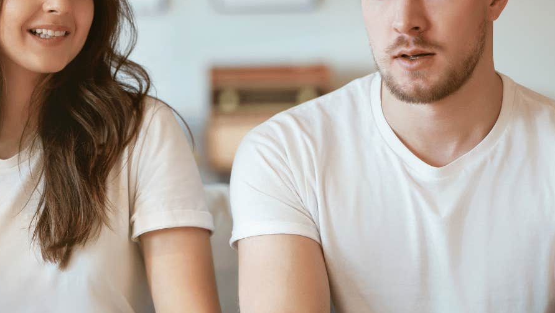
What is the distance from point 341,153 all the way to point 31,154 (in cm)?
47

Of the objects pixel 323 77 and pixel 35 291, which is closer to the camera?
pixel 35 291

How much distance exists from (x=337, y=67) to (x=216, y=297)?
4140 millimetres

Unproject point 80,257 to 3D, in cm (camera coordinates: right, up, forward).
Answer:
(-28, -15, 146)

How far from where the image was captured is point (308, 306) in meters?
1.33

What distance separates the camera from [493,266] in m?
1.40

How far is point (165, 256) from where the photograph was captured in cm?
148

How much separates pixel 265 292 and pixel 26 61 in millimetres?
505

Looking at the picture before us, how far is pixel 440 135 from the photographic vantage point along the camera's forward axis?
145 cm

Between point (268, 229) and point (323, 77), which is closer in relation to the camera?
point (268, 229)

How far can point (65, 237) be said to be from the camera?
1.45 meters

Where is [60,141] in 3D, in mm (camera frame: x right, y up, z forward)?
(-330, 22, 1542)

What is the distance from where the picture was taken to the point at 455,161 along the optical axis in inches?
56.4

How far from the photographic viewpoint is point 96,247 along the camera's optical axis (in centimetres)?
147

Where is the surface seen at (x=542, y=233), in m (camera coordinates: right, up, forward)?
(0.36, -0.11, 1.41)

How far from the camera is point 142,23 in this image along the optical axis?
551cm

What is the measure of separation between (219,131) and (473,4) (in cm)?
382

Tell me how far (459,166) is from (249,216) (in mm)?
299

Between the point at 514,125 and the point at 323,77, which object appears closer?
the point at 514,125

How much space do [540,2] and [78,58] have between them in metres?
4.29

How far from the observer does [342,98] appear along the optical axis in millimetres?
1528
